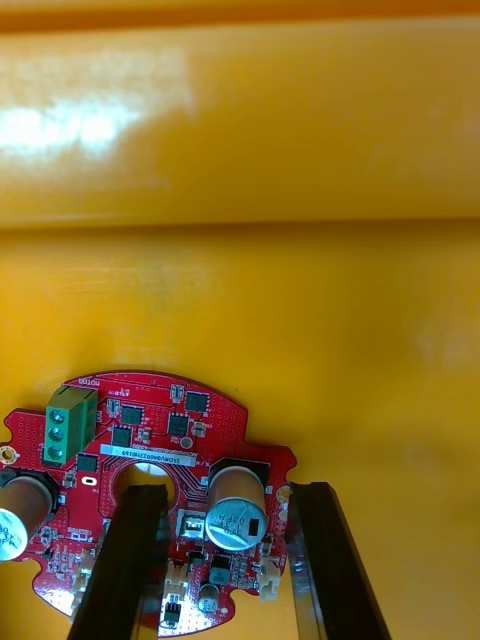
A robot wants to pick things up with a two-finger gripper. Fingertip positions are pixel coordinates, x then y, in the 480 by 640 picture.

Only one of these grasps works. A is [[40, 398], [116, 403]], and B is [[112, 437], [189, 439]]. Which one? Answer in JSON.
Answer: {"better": "A", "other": "misses"}

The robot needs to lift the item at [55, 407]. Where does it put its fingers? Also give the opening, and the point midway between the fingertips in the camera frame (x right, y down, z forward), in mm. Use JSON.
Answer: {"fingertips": [[24, 413], [133, 420]], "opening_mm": 32, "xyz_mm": [-43, 30, 111]}

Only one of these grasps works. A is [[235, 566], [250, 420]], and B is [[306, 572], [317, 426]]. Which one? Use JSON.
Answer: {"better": "A", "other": "misses"}

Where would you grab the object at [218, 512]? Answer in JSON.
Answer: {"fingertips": [[170, 493], [303, 496]]}

